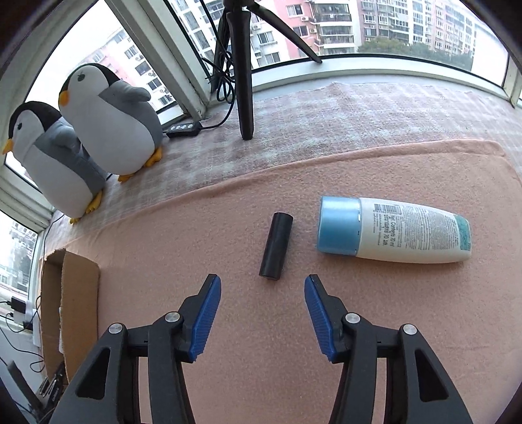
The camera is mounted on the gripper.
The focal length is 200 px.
(1) Of the tripod leg located at <243, 85> and the black cylinder located at <276, 244>, which one is farther from the camera?
Solution: The tripod leg
(2) whats closer to the camera the blue cap located at <339, 226> or the power strip located at <182, 129>
Solution: The blue cap
